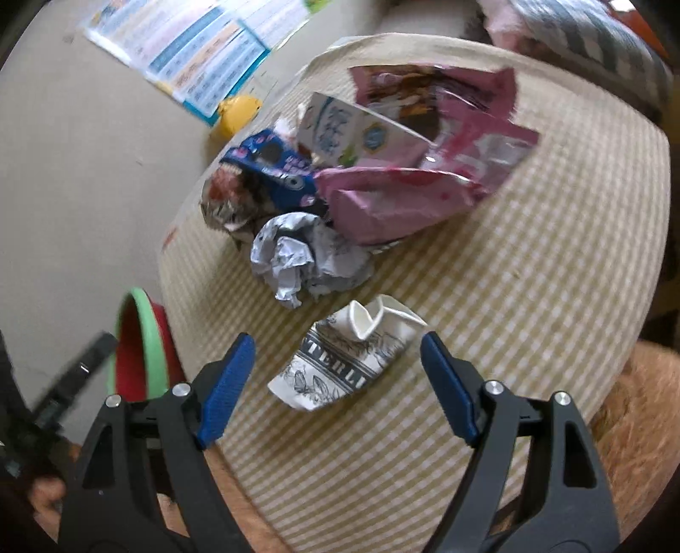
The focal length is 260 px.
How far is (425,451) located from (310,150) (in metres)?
0.236

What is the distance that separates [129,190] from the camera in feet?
1.505

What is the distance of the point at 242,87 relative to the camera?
2.094ft

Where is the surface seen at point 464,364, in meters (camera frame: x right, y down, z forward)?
(0.047, 0.036, 0.085)

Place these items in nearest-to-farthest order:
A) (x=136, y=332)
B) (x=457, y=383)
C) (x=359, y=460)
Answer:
(x=457, y=383), (x=359, y=460), (x=136, y=332)

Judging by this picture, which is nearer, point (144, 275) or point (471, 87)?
point (471, 87)

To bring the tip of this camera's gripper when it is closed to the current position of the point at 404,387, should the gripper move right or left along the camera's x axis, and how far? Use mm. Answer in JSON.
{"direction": "right", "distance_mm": 39}

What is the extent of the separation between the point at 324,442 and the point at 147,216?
64.3cm

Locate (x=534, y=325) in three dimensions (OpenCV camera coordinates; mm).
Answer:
(115, 34, 119)

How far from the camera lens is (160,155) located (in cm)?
50.5

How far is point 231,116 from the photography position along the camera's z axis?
0.578 m

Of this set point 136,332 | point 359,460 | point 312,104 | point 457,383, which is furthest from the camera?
point 136,332

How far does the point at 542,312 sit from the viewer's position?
4.66 inches

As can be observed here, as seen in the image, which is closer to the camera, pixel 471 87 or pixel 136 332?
pixel 471 87

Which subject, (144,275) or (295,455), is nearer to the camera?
(295,455)

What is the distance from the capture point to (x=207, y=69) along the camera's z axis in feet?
1.703

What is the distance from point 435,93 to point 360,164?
85mm

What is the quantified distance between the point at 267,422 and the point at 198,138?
2.320 feet

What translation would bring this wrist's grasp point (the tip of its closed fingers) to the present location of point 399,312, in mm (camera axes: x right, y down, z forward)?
(34, -10, 17)

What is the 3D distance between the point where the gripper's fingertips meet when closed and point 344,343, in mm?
17

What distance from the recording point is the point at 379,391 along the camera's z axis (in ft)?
0.496

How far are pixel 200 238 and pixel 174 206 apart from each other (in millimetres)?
388

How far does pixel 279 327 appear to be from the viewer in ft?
0.664

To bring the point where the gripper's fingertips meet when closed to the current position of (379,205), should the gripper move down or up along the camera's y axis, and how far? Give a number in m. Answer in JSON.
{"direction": "up", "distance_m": 0.072}

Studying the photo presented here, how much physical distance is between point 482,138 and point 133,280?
0.726 meters

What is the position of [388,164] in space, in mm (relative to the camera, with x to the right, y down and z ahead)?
(31, -64, 153)

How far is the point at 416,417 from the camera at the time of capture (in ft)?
0.442
